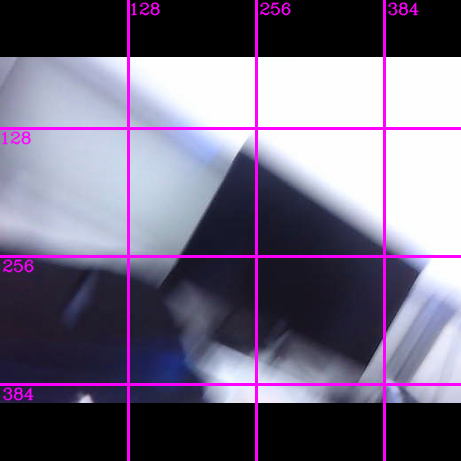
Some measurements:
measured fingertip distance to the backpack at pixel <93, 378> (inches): 16
